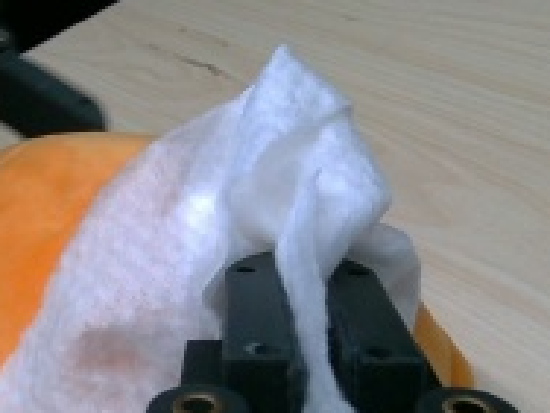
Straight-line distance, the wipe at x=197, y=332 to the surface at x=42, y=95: 0.11 m.
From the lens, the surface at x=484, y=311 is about 0.20 m away.
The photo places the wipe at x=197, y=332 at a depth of 0.09 m.
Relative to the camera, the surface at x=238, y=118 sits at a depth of 0.13 m.
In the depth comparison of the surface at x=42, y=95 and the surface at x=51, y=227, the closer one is the surface at x=51, y=227.
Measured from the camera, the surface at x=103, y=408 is 0.09 m away.
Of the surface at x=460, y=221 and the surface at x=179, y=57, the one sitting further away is the surface at x=179, y=57.
